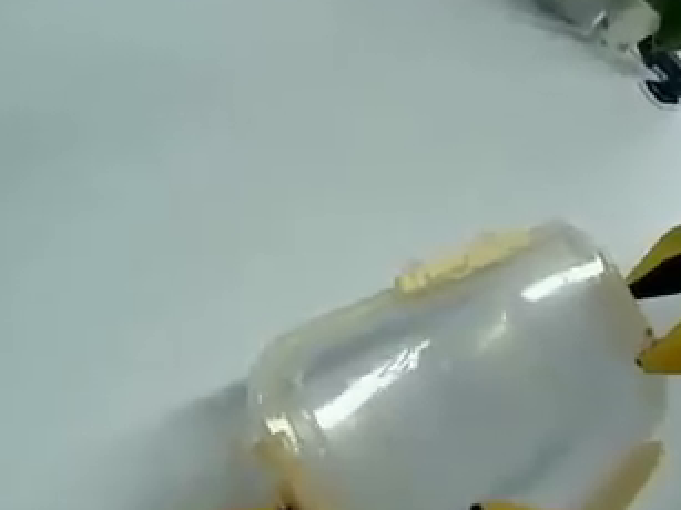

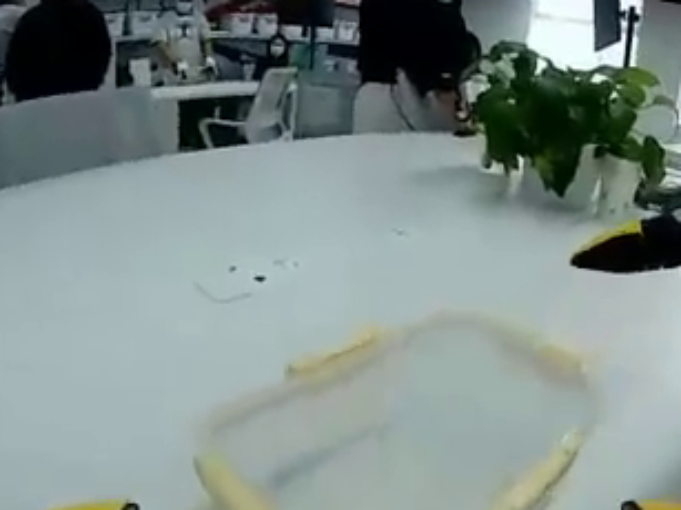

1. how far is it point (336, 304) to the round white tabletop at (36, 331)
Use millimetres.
264
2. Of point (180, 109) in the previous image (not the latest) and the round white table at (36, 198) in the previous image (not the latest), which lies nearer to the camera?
round white table at (36, 198) in the previous image (not the latest)
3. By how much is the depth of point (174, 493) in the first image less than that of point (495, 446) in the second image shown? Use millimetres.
99
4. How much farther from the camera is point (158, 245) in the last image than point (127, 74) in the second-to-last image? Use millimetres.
263
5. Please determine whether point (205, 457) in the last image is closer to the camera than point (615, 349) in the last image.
yes
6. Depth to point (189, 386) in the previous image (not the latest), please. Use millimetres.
178
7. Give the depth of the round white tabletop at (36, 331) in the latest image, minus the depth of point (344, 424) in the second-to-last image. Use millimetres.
217
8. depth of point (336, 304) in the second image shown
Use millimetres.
403
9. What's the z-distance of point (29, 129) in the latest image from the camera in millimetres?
761
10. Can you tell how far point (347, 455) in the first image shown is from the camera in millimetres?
113
